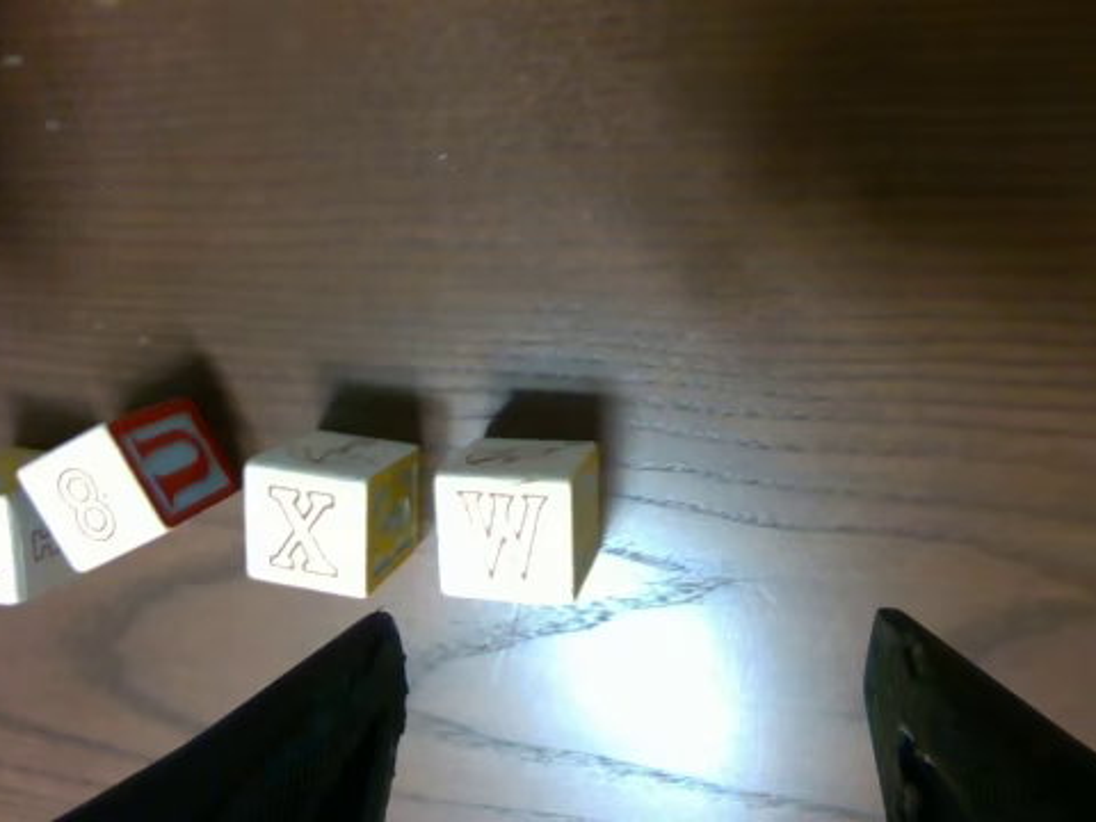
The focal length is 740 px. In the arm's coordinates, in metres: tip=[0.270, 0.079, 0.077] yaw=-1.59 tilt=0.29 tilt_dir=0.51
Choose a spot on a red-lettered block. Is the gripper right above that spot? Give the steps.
Red-lettered block: at (135, 476)
Spot straight below the gripper: (678, 483)
Offset right in the picture ≈ -0.127 m
Offset up in the picture ≈ 0.004 m
Picture right, in the arm's axes = (cos(yaw), sin(yaw)) = (cos(-1.59), sin(-1.59)) = (-0.019, -1.000)
Picture up, in the arm's axes = (-sin(yaw), cos(yaw)) = (1.000, -0.019)
Move = offset right × picture right + offset up × picture up = -0.127 × (-0.019, -1.000) + 0.004 × (1.000, -0.019) = (0.006, 0.127) m
New position = tip + move = (0.270, 0.079) + (0.006, 0.127) = (0.276, 0.206) m
Length of the move = √(0.006² + 0.127²) = 0.127 m
Lined up (within 0.02 m)? 0.127 ≥ 0.02, so no
